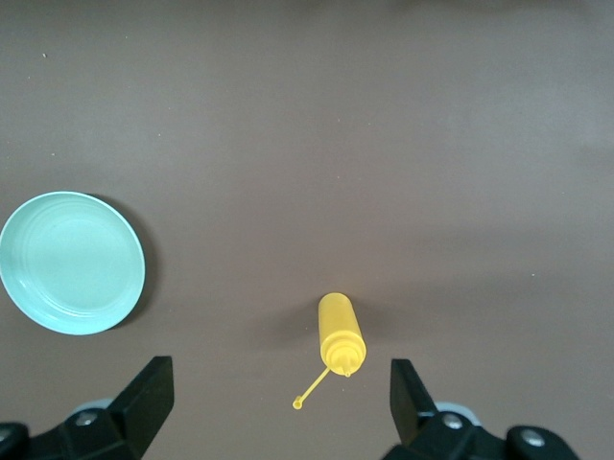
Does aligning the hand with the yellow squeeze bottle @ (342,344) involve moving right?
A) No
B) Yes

B

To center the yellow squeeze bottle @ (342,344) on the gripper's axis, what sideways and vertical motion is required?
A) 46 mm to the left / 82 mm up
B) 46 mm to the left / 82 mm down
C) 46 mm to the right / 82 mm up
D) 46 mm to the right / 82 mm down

D

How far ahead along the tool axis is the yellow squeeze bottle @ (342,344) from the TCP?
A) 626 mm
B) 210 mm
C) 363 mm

B

